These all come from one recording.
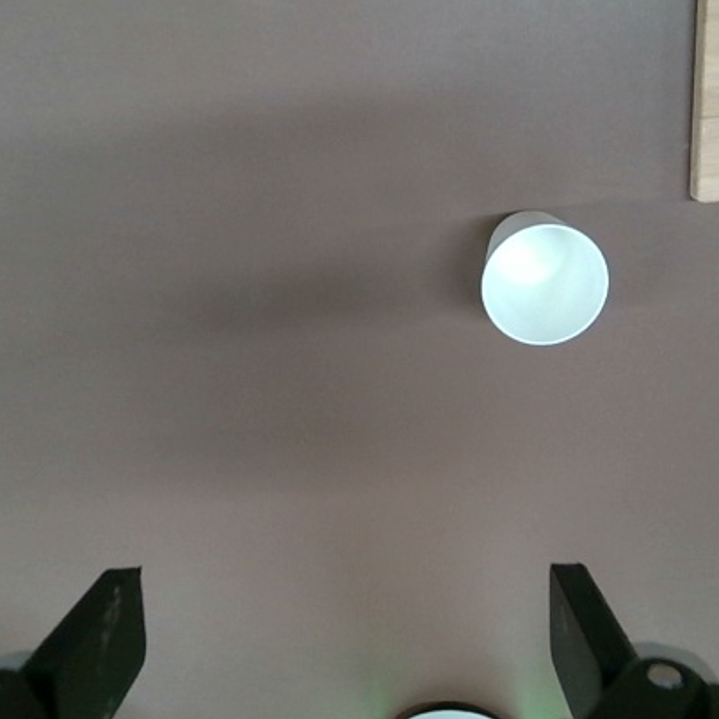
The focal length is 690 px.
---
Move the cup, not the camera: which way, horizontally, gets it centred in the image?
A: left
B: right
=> A
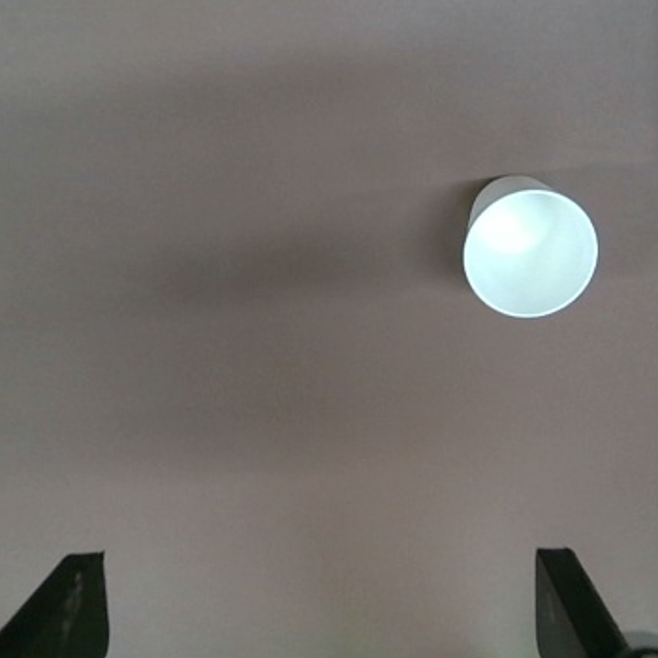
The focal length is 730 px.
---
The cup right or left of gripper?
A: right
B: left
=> A
